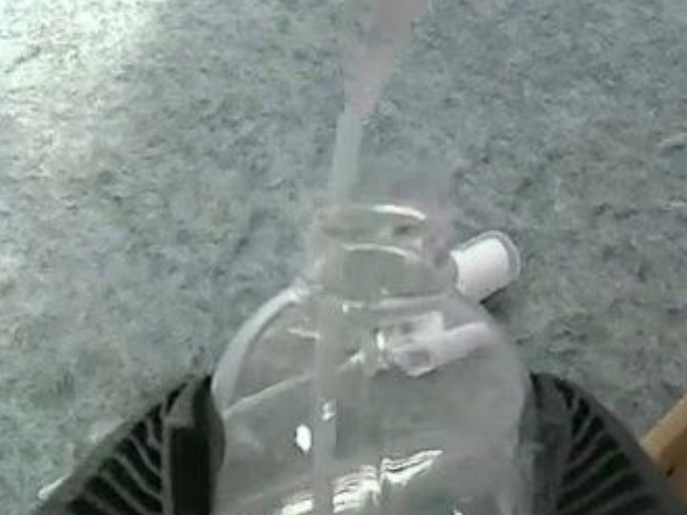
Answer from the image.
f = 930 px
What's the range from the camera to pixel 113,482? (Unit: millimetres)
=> 107 mm.
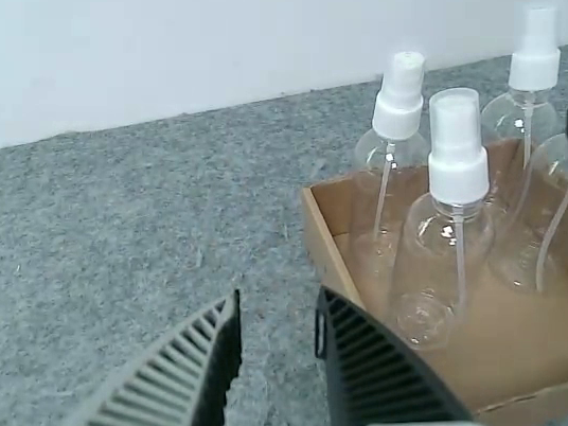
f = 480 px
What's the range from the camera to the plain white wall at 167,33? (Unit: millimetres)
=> 495 mm.
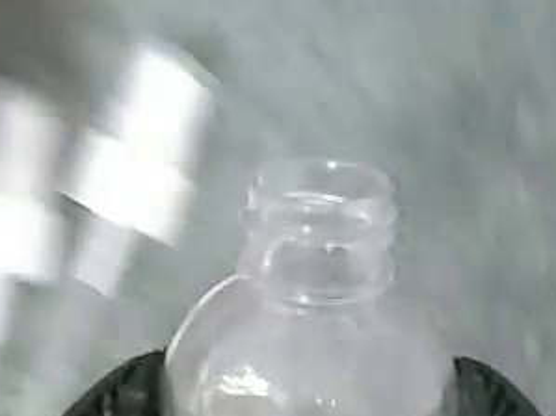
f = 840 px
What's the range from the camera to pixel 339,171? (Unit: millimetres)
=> 207 mm.
